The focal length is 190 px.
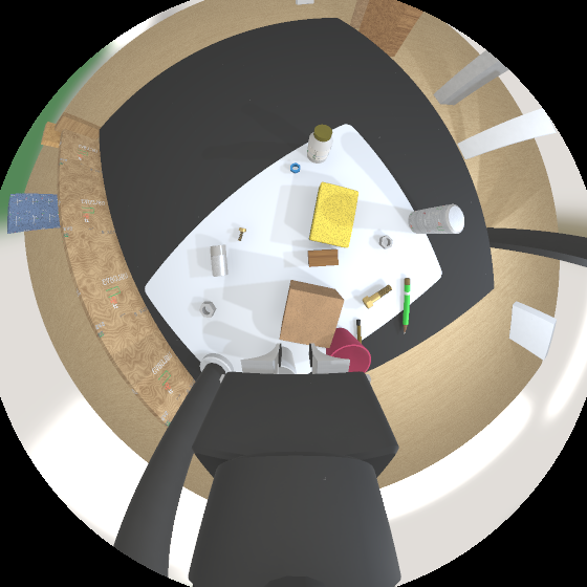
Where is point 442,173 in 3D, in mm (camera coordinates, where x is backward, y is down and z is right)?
(-322, -307, 383)

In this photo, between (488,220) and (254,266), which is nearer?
(254,266)

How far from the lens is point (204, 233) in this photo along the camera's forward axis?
0.371m

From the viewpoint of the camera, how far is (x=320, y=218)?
329 mm

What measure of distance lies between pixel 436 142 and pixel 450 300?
17.20 inches

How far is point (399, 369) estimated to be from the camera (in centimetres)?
125.8

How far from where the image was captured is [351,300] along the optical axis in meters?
0.407

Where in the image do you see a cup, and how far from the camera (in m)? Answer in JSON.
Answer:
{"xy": [349, 352], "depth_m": 0.411}

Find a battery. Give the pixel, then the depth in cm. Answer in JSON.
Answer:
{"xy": [218, 260], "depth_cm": 35.4}

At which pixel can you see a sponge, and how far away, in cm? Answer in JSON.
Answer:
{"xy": [333, 215], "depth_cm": 32.8}

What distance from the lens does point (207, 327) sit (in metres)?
0.426

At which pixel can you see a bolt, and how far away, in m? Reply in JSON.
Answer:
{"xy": [376, 296], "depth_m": 0.384}

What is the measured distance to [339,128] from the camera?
30.7 cm

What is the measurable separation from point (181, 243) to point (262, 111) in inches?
14.13

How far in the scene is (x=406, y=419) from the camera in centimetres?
144.2

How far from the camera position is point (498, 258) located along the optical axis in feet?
3.326

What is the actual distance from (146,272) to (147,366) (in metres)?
0.247

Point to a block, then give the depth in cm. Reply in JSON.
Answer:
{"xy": [323, 258], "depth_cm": 36.2}

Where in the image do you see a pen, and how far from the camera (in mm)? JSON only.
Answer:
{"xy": [359, 330], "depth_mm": 415}

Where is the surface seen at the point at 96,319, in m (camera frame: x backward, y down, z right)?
(-0.283, 0.060, -0.461)

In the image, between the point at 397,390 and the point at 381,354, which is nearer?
the point at 381,354

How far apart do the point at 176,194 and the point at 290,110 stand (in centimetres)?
32.4
